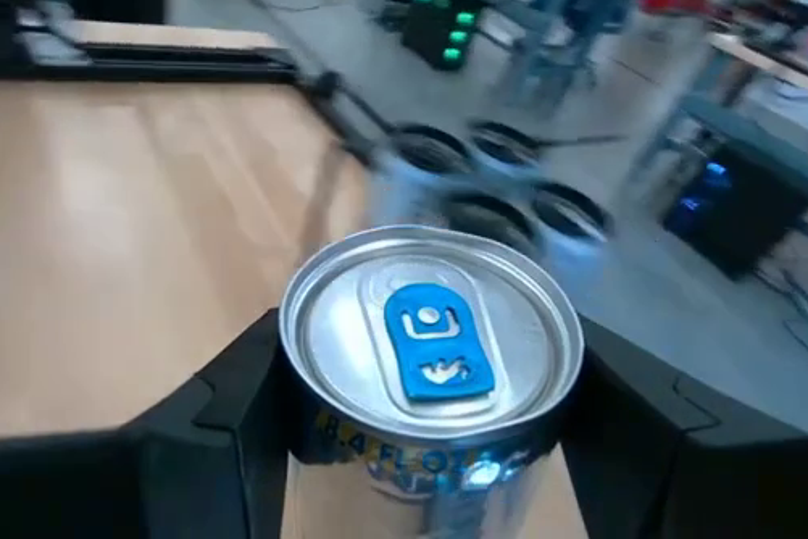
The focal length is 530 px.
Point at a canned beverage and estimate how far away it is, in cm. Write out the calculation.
Position in the image: (429, 328)
Endpoints: (296, 384), (574, 379)
Size in the image = √((574 - 296)² + (384 - 379)²) = 278 px
True size ≈ 4.4 cm
Depth = focal length × true size / size in the image = 530 × 4.4 / 278 = 8.4 cm
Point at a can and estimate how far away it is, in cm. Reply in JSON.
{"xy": [423, 162], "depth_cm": 31.7}
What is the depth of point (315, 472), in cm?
8.8
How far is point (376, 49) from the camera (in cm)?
332.5
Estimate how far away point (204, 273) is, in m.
0.459
